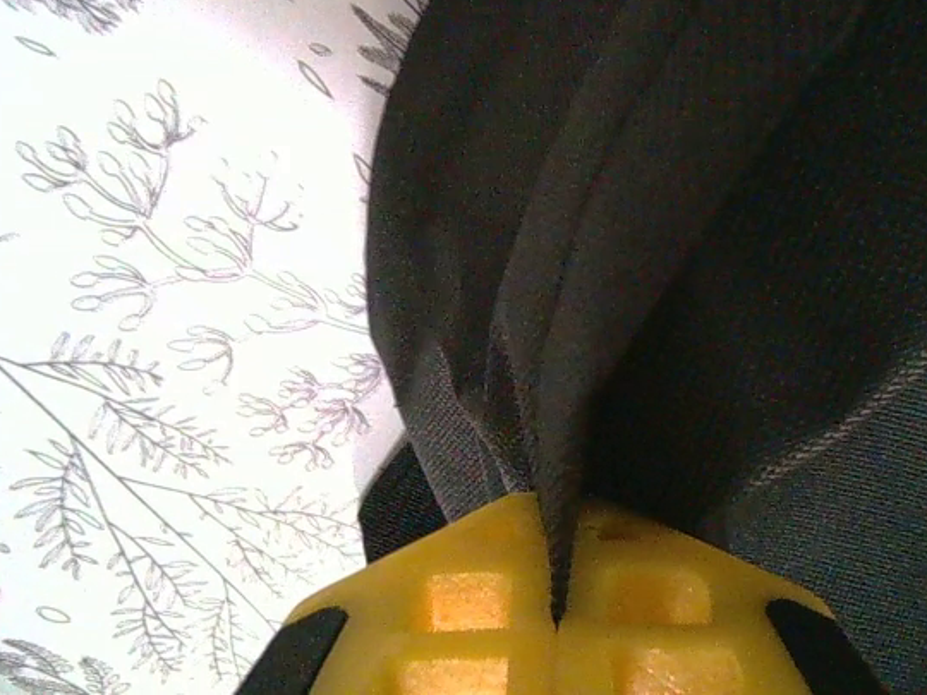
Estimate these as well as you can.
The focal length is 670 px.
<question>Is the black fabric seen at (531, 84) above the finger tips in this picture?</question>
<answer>Yes.</answer>
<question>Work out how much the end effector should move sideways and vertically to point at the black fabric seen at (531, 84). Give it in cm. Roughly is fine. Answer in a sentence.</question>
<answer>The move is 0 cm left and 5 cm up.</answer>
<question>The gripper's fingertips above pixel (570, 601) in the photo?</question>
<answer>Yes.</answer>
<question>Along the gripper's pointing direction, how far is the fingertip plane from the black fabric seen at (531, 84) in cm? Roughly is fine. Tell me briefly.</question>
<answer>7 cm forward.</answer>
